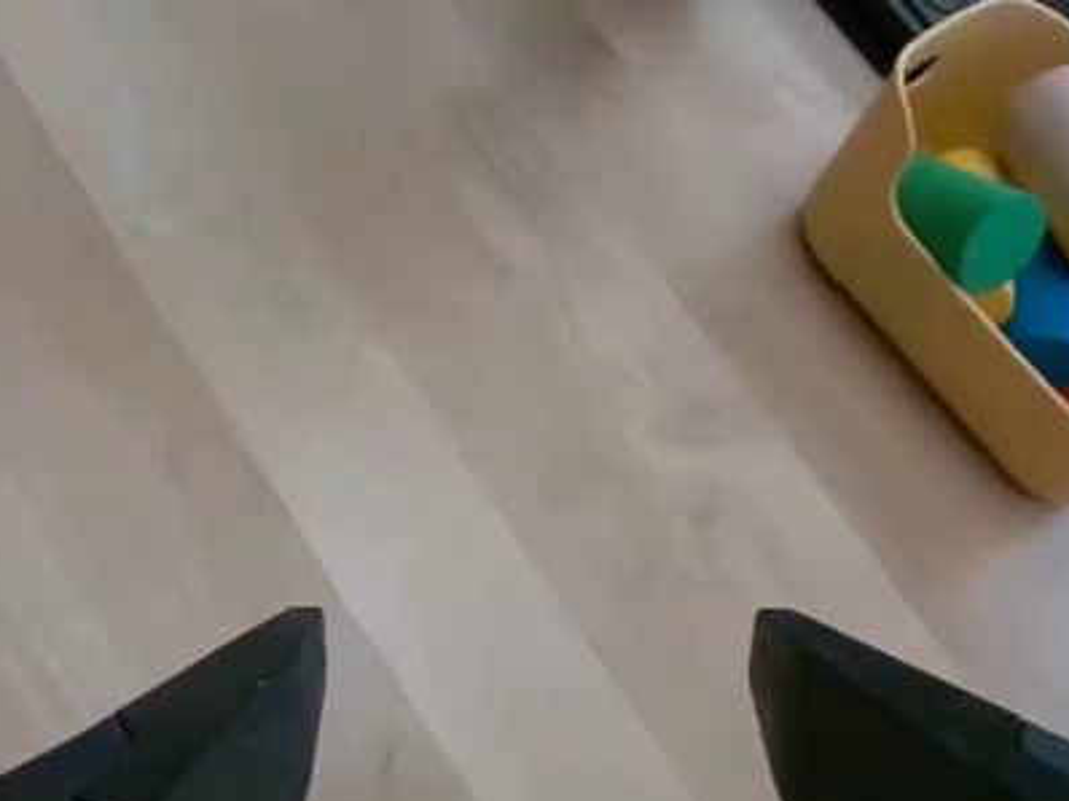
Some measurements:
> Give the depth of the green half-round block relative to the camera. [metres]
0.241
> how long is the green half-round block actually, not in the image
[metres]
0.041
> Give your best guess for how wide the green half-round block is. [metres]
0.027
